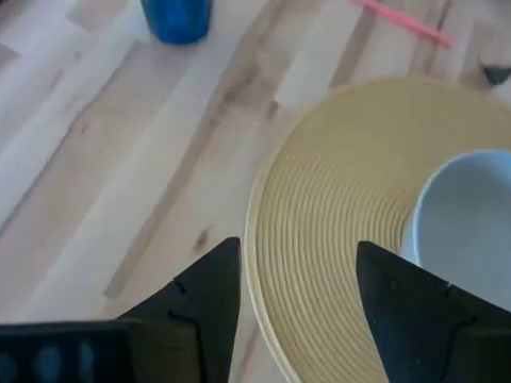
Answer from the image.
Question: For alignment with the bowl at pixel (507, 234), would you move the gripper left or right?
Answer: right

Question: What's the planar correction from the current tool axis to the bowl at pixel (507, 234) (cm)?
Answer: right 21.1cm / down 9.0cm

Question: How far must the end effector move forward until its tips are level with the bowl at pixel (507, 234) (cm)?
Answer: around 19.5cm

